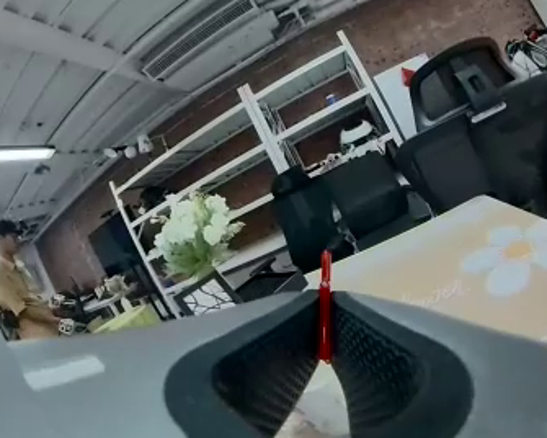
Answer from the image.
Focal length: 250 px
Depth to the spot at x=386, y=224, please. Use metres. Depth: 1.6 m.
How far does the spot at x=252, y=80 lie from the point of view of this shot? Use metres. Its depth is about 2.6 m.
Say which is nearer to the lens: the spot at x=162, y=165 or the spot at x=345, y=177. The spot at x=345, y=177 is the nearer one.
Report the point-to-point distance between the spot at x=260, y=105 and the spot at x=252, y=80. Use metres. Somewhere around 0.6 m.
